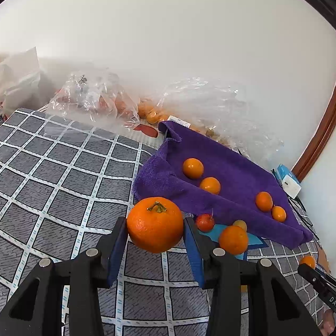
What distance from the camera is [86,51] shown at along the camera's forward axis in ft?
1.144

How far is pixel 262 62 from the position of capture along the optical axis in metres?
0.384

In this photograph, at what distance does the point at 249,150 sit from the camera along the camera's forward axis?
47.3cm

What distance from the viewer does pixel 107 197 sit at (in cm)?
16.5

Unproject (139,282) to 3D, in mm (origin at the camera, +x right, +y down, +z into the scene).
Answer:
(-22, 94, 109)

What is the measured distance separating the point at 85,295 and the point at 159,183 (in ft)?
0.469

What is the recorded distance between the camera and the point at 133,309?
87 millimetres

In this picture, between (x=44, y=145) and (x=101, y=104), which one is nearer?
(x=44, y=145)

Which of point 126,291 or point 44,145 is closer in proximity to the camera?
point 126,291

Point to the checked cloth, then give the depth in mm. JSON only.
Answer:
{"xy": [33, 165], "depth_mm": 149}

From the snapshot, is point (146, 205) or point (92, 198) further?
point (92, 198)

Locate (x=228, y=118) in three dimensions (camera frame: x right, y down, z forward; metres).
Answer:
(0.182, -0.151, 0.453)

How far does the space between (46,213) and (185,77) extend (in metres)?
0.466

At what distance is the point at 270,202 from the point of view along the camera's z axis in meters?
0.272

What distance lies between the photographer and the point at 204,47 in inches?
14.55

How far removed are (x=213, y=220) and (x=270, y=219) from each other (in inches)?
4.53

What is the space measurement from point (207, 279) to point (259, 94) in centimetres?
57.4

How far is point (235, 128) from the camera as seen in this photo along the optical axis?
451 mm
